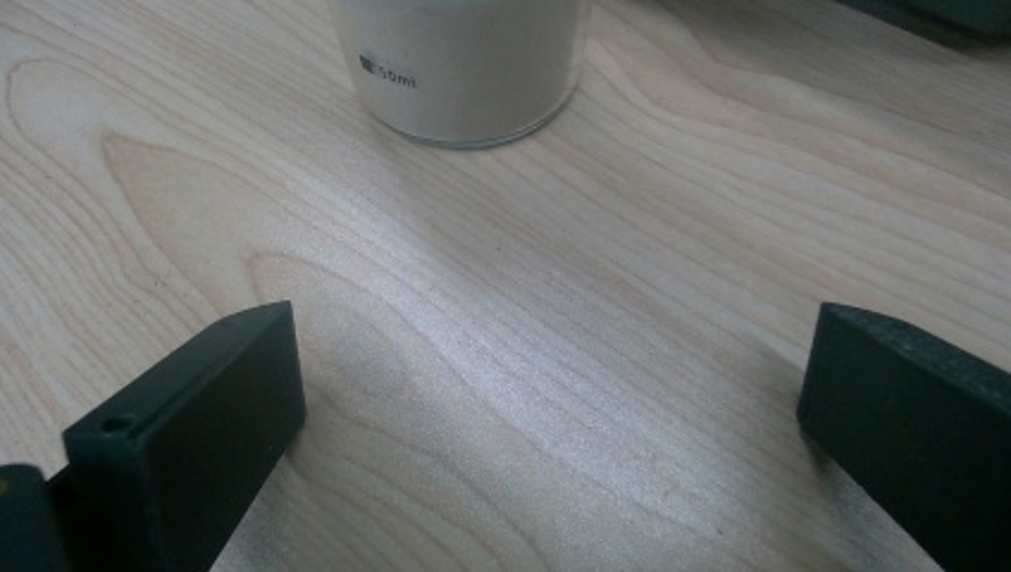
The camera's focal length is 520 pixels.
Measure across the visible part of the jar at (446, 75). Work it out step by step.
Actual size: about 4.9 cm
Edge pixels: (349, 75), (578, 75)
Size in the image = 578 - 349 = 229 px
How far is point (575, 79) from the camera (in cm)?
11.9
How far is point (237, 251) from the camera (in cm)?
10.4
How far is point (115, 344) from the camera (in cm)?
9.5
